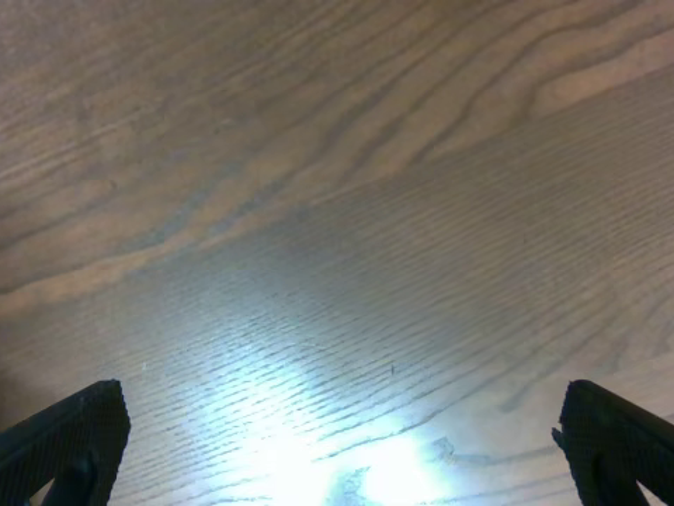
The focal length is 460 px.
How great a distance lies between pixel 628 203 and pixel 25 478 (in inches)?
12.79

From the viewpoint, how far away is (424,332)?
299mm

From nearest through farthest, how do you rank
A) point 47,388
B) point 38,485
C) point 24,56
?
point 38,485
point 24,56
point 47,388

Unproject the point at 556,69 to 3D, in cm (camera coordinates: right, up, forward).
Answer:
(13.2, 11.0, 27.1)

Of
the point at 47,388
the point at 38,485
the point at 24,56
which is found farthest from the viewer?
the point at 47,388

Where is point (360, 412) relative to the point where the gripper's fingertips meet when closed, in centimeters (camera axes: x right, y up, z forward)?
(1.5, -7.3, 21.4)

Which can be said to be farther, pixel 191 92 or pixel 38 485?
pixel 191 92

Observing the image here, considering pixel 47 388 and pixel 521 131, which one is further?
pixel 47 388

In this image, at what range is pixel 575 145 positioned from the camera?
27.9 cm

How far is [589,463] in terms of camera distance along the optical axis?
85 mm

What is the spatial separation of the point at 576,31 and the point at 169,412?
352 millimetres

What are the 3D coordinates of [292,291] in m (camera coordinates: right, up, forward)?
(-0.028, -0.025, 0.292)

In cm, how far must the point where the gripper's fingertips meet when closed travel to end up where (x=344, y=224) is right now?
19.8

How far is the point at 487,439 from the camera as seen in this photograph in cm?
31.4

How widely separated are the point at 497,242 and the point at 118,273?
241 mm

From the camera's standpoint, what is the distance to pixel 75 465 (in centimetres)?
8.1

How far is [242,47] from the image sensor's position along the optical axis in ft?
0.873

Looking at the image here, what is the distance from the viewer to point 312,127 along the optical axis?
0.275m

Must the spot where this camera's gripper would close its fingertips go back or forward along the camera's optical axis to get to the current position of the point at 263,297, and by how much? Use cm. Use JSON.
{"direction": "forward", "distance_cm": 19.8}

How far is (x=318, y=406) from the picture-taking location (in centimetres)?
30.7

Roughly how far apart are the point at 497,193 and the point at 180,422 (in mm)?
257

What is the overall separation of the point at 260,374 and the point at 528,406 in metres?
0.184

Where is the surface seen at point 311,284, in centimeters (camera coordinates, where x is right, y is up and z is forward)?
(-1.6, -2.0, 29.2)

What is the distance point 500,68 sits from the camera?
0.887 feet

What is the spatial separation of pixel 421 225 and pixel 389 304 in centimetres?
5.5

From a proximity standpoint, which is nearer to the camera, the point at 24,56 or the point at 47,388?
the point at 24,56

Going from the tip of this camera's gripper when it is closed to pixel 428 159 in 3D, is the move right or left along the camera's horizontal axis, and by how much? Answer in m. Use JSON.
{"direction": "right", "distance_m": 0.056}
